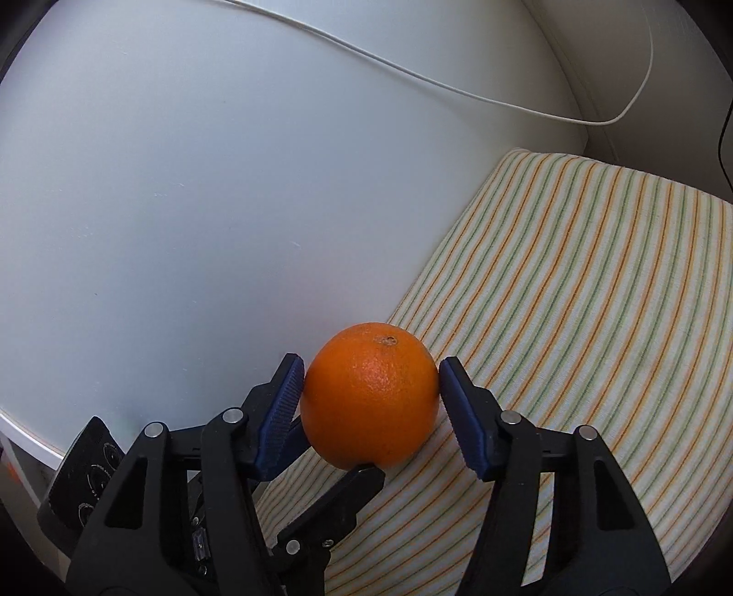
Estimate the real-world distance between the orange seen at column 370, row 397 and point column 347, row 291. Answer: 87 mm
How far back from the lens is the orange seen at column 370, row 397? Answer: 96 mm
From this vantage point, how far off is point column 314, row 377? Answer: 107 mm
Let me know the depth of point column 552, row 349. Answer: 91 mm
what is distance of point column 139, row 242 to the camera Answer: 109 mm
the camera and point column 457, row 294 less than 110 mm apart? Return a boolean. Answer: False
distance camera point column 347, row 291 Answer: 174 mm
